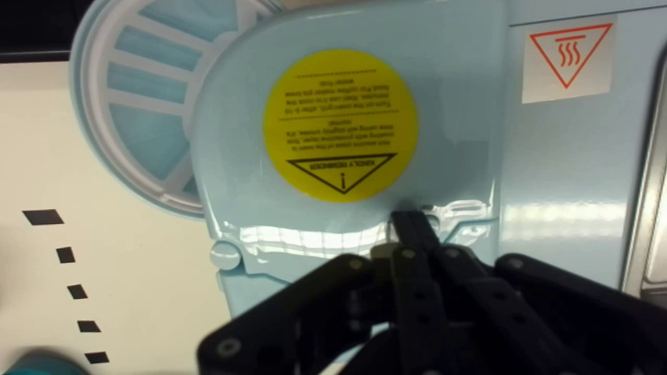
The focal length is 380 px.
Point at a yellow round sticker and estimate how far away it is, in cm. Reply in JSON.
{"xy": [341, 125], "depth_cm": 16.8}
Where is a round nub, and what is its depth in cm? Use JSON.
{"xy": [225, 255], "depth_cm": 19.7}
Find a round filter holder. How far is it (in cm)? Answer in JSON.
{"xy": [146, 78], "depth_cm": 18.9}
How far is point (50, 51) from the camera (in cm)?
34.8
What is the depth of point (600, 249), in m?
0.187
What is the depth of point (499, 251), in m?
0.188
